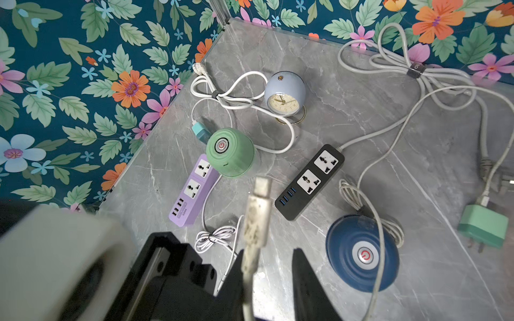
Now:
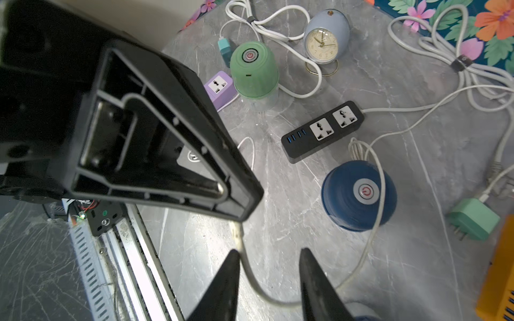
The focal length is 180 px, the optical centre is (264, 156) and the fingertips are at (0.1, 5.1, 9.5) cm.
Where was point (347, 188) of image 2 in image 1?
[347, 255]
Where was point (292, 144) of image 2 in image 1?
[286, 205]
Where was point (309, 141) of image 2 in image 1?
[300, 197]
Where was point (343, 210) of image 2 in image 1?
[349, 277]
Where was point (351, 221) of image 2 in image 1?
[359, 288]
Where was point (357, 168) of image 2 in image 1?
[351, 228]
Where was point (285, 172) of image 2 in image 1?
[289, 232]
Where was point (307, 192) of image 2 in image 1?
[316, 246]
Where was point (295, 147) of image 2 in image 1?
[290, 207]
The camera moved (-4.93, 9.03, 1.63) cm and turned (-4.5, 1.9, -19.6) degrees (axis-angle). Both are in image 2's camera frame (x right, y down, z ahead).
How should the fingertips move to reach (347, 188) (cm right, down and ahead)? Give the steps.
Match in image 1: (347, 255)
Lens distortion: small
Corrected for the turn = (347, 255) rotated by (4.5, -1.9, 19.6) degrees = (303, 256)
Disparity in y = 256 - 188 = 68 px
Pixels from centre = 256 - 156 = 100 px
Depth = (focal length * move down - pixels from centre * move ahead) / disparity = (180 * 9.03 - 100 * 1.63) / 68 = (1625.4 - 163) / 68 = 1462.4 / 68 = 21.5 cm
Right of the camera ~ 9.9 cm
Down from the camera ~ 3.7 cm
From the fingertips = (right, down, depth) - fingertips = (9.9, 3.7, 21.5) - (0.1, 5.1, 9.5) = (9.8, -1.4, 12.0) cm
If I closed now, would that point be between the fingertips? no
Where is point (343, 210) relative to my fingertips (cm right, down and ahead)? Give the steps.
Match in image 1: (349, 277)
Lens distortion: small
Corrected for the turn = (349, 277) rotated by (4.5, -1.9, 19.6) degrees = (298, 275)
Disparity in y = 275 - 210 = 65 px
Pixels from centre = 275 - 156 = 119 px
Depth = (focal length * move down - pixels from centre * move ahead) / disparity = (180 * 9.03 - 119 * 1.63) / 65 = (1625.4 - 193.97) / 65 = 1431.43 / 65 = 22.0 cm
Right of the camera ~ 9.5 cm
Down from the camera ~ 6.1 cm
From the fingertips = (right, down, depth) - fingertips = (9.5, 6.1, 22.0) - (0.1, 5.1, 9.5) = (9.4, 1.0, 12.5) cm
If I closed now, would that point be between the fingertips? no
